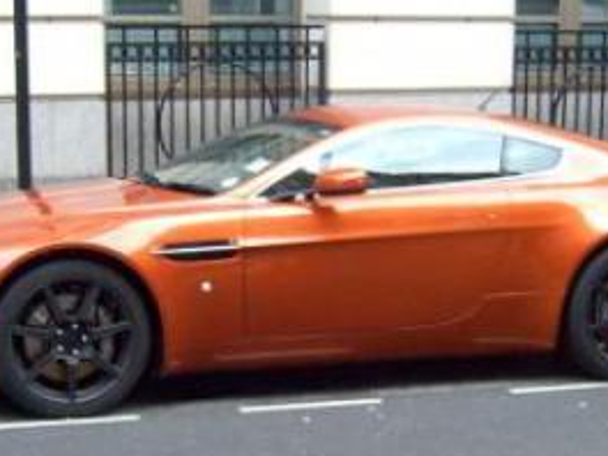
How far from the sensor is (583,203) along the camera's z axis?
27.6 feet

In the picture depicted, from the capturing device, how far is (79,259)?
7.51 m

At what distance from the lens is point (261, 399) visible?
797 centimetres

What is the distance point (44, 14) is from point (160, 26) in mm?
1255

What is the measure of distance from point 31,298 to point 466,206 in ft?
7.42

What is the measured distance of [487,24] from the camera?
13.7 meters

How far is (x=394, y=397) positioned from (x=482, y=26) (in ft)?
20.6

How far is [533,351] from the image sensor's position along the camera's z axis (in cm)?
846

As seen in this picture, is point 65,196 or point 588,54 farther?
point 588,54

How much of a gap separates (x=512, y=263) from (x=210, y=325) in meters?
1.62

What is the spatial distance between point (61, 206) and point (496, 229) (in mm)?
2189

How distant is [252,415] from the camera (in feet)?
25.1

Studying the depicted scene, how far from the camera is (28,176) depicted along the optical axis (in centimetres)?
1040

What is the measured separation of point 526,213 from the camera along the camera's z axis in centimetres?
827

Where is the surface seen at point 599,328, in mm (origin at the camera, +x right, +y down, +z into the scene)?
(1548, 525, 8467)

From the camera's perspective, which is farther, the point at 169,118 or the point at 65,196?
the point at 169,118

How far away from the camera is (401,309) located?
8081 millimetres

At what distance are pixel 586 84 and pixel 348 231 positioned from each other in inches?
286

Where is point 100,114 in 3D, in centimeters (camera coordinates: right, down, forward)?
(-161, -90, 1276)

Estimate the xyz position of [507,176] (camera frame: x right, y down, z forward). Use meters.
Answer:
(1.06, -0.27, 8.42)

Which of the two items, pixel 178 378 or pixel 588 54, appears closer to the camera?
pixel 178 378
